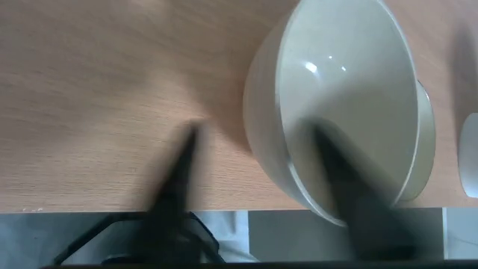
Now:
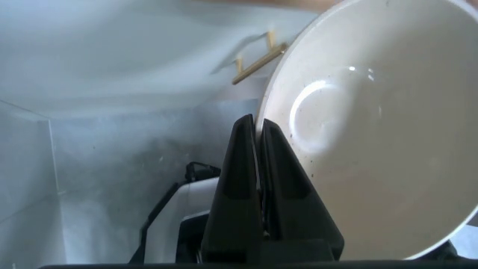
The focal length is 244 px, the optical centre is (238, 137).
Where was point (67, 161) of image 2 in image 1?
out of view
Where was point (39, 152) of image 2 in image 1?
out of view
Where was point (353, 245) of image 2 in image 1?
out of view
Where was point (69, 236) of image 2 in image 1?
out of view
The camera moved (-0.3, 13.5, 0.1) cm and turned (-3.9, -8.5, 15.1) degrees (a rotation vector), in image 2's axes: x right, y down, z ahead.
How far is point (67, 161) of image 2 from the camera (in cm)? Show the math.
In image 1: out of view, so can't triangulate
Estimated depth: about 72.8 cm
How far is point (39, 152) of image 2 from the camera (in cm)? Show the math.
In image 1: out of view, so can't triangulate
Estimated depth: about 62.9 cm
